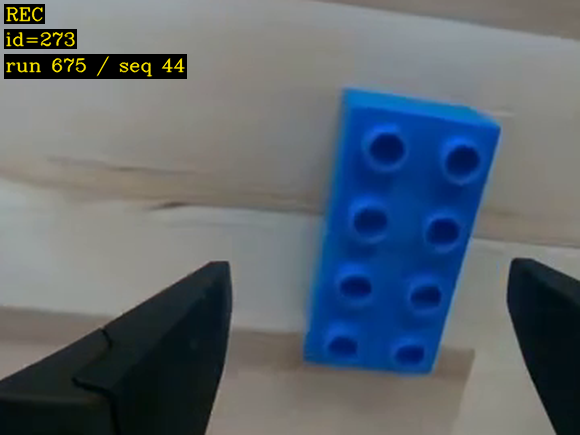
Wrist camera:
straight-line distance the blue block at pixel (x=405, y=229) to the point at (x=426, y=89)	3.5 centimeters
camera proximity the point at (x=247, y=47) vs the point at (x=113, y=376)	The point at (x=113, y=376)
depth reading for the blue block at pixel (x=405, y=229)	12.7 centimeters
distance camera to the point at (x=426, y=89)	12.6 centimeters
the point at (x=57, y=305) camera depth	15.3 centimeters
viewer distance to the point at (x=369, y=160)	11.7 centimeters
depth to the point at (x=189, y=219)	14.1 centimeters
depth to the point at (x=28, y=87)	12.8 centimeters
